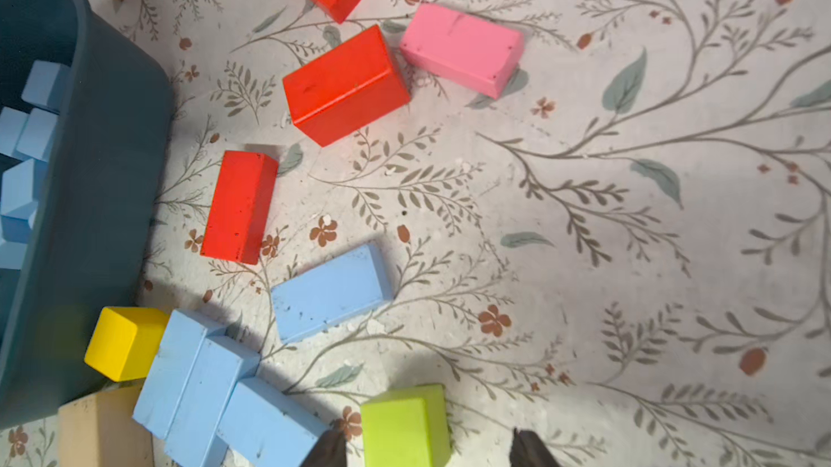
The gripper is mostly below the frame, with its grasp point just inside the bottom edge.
Which sits nearest the claw tips: the blue block at (345, 287) or the green block at (405, 418)?
Options: the green block | the blue block
the green block
How far in front of the tool tip does the long blue brick at (225, 362) sit along the gripper's pointing direction, ignoring sideways offset?
Options: 236 mm | 55 mm | 145 mm | 89 mm
89 mm
How far is the long blue brick at (225, 362) laterally from where the fingertips are?
Options: 110 mm to the left | 110 mm to the right
110 mm to the left
In a straight line, how far is the tan cube at (105, 446) from the fingertips?
Options: 444 mm | 209 mm
209 mm
